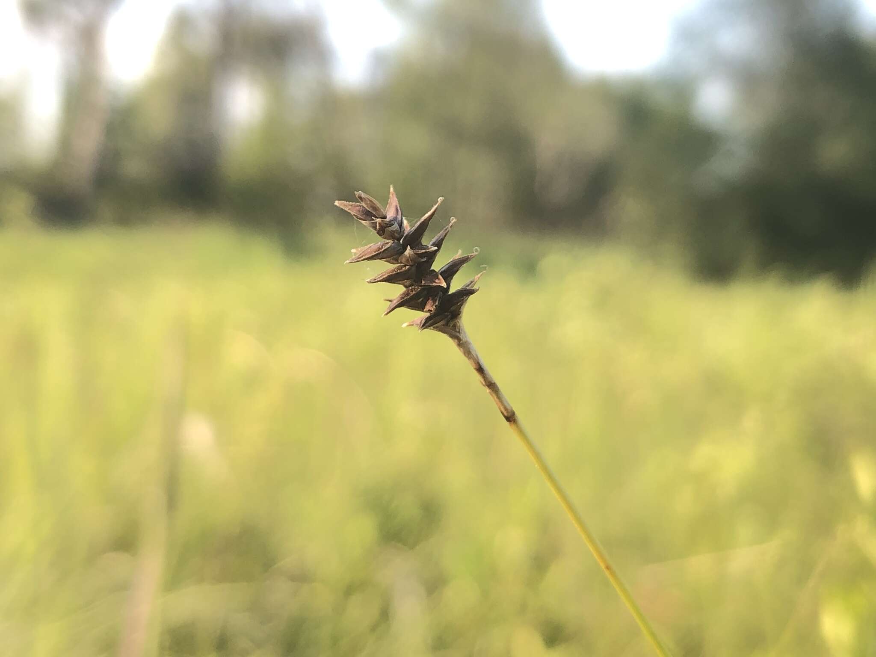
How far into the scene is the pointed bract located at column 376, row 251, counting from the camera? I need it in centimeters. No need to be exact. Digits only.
5
